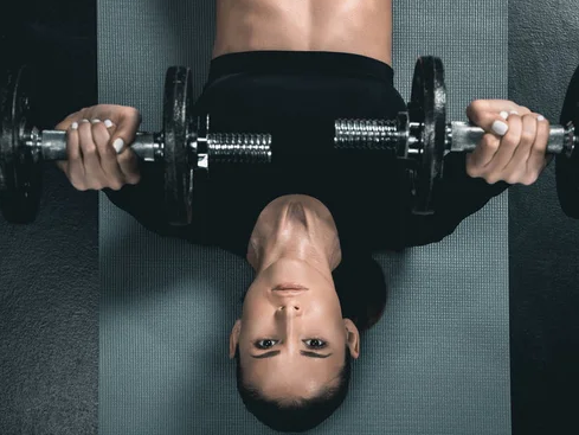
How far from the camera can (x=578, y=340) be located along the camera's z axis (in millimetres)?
1733

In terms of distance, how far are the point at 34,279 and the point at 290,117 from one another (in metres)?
0.92

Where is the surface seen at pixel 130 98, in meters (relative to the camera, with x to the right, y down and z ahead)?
(-0.37, -0.28, 1.55)

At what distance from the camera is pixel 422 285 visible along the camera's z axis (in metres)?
1.54

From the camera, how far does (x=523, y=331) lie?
68.6 inches

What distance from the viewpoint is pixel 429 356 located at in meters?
1.54

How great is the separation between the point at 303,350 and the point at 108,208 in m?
0.65

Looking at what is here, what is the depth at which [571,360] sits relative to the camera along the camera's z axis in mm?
1733

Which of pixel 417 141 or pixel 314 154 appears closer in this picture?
pixel 417 141

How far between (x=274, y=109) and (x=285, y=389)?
513 mm

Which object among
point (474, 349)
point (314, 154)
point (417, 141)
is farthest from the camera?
point (474, 349)

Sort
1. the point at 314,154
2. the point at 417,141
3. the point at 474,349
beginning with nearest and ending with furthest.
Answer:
the point at 417,141, the point at 314,154, the point at 474,349

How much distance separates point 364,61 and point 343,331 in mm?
537

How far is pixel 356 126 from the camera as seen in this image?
3.54ft

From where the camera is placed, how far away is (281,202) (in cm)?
127

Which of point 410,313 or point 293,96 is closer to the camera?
point 293,96

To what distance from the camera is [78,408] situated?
1.73m

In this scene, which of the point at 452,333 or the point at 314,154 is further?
the point at 452,333

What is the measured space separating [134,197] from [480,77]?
2.84ft

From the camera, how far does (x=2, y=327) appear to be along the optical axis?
1.74 metres

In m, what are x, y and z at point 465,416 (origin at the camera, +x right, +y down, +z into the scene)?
(0.41, 0.47, 1.53)

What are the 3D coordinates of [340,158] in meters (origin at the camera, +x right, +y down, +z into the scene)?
(0.10, -0.11, 1.24)

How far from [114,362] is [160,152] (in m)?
0.68
